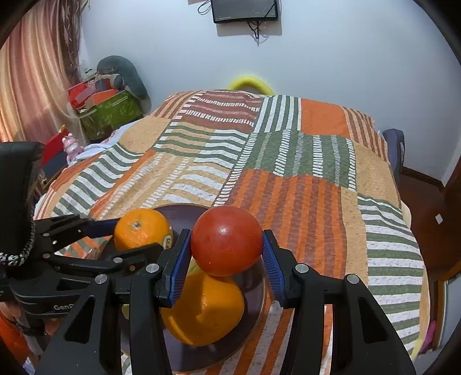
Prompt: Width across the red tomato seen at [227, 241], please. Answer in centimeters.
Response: 4.4 centimeters

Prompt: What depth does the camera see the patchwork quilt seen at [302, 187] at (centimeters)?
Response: 23.7 centimeters

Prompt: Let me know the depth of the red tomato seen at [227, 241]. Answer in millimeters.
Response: 95 millimeters

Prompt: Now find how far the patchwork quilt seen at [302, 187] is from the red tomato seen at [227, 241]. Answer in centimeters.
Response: 18.2 centimeters

